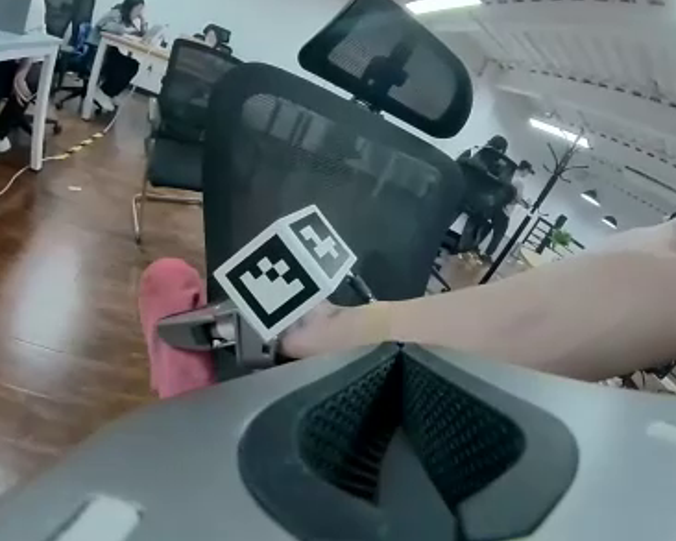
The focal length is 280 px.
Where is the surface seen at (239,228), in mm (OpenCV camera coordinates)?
(-129, -52, 360)

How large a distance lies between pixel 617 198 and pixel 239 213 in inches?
219.55

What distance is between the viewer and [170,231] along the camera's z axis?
1.523 metres

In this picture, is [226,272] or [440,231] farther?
[440,231]

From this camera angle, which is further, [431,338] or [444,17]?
[444,17]

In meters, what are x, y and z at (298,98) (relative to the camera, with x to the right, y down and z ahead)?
(-0.063, -0.232, 0.340)

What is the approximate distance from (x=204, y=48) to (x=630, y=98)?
4.151 metres

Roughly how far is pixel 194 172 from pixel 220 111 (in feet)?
3.782

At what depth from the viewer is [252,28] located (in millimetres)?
2582

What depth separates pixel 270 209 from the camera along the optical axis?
0.376 meters

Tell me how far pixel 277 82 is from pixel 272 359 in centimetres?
32.7

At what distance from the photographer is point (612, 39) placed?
1194mm

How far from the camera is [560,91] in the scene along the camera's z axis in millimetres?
2464

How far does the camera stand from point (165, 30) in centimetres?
199.7

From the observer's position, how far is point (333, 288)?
0.203 m

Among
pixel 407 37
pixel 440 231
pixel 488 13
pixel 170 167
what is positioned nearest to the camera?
pixel 407 37

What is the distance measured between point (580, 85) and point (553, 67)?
474mm

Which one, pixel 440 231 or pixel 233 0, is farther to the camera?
pixel 233 0

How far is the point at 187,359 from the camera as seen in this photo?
0.268 metres

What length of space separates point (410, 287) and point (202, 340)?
0.431 meters

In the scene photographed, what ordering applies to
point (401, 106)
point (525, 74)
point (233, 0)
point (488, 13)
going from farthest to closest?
point (525, 74) > point (233, 0) > point (488, 13) > point (401, 106)

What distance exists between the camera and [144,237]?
4.568ft

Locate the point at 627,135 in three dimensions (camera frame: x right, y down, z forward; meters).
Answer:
(4.241, -1.830, 2.416)
